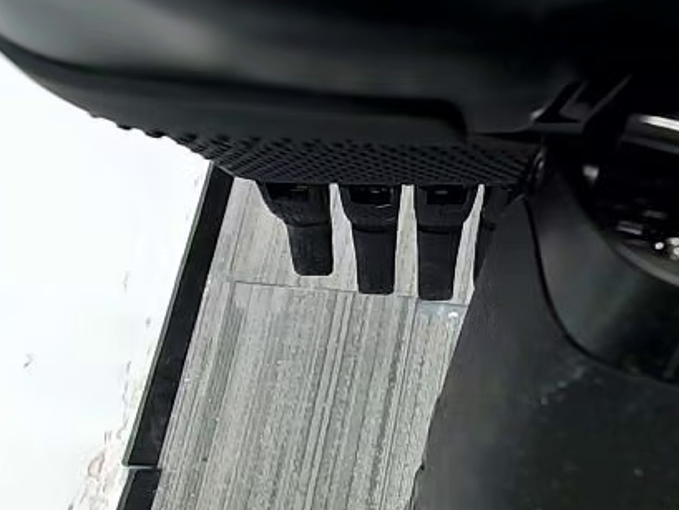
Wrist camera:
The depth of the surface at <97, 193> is 61.0 cm.
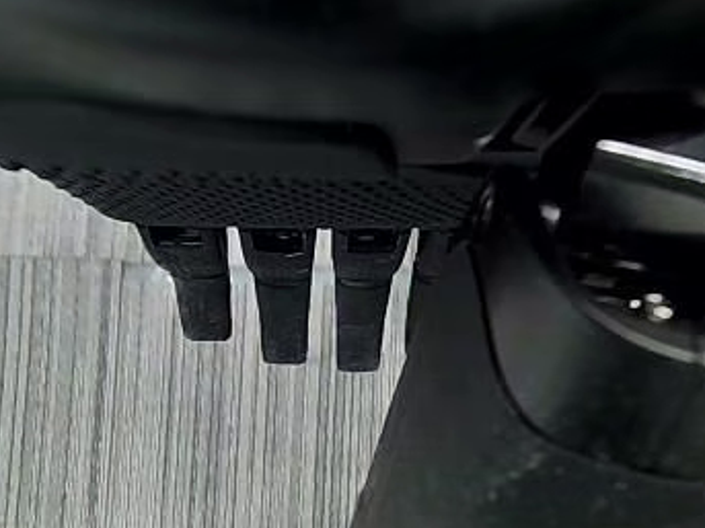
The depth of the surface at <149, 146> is 6.3 cm.
